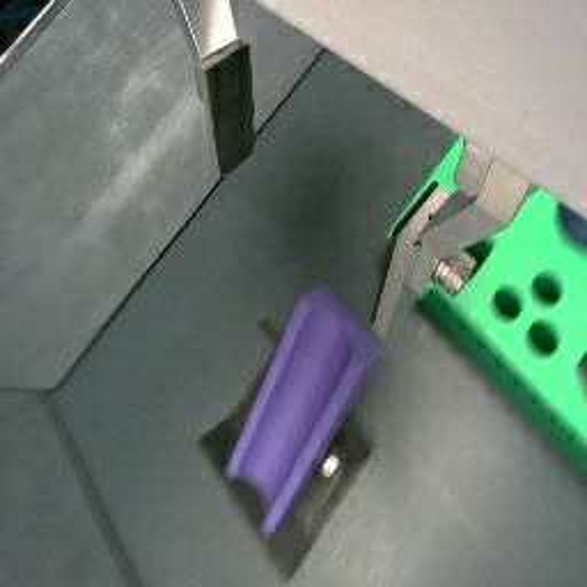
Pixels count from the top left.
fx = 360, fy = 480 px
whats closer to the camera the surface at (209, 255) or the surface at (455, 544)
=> surface at (455, 544)
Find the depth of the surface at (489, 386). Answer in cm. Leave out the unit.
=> 32.4
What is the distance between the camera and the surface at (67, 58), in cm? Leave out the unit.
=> 37.2
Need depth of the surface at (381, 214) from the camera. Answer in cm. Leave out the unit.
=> 38.9
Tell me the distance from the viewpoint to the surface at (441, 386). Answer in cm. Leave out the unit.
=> 33.3
